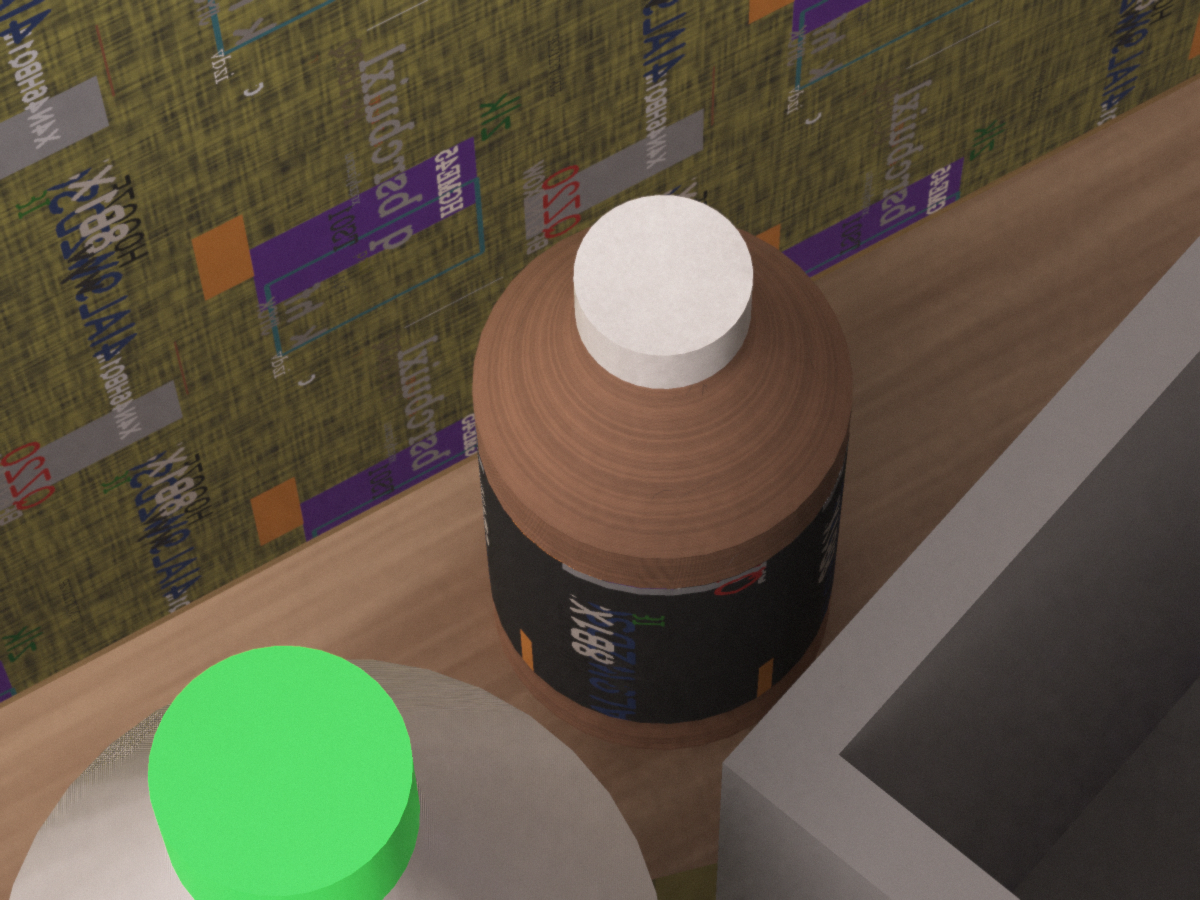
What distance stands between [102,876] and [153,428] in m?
0.617

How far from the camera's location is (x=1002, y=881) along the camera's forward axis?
29.54 inches

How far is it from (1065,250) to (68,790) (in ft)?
1.144

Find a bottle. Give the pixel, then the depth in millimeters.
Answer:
(661, 473), 690 millimeters

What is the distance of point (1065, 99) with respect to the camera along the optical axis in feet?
4.110

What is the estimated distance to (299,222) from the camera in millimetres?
1053

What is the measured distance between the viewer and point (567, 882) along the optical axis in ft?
1.667

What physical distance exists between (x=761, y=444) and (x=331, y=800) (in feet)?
0.818

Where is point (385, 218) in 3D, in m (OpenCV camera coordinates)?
(-0.057, -0.062, 1.077)

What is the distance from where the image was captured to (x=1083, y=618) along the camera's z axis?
640 millimetres

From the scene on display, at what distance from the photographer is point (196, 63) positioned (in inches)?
37.71

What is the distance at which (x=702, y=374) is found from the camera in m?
0.677

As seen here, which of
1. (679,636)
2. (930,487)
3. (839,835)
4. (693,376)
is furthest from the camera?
(930,487)

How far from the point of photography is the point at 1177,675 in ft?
2.504

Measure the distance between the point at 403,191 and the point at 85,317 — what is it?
0.094m

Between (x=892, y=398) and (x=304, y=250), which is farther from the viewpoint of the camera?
(x=304, y=250)

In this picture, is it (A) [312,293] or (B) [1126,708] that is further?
(A) [312,293]

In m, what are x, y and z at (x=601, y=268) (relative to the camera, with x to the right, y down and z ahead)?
(0.000, -0.030, 0.674)
